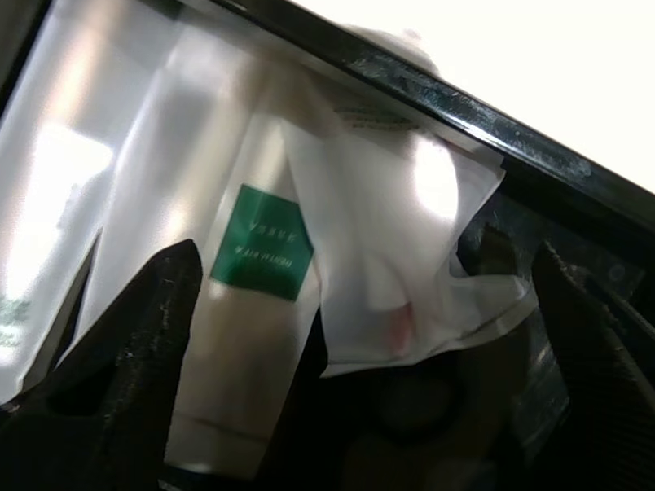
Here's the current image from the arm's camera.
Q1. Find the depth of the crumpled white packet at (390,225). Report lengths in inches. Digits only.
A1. 5.5

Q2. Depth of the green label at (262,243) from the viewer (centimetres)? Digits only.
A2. 15.0

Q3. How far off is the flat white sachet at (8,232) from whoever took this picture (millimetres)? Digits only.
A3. 151

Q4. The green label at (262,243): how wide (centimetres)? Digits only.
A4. 2.5

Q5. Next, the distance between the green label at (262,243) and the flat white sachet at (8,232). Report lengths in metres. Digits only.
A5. 0.073

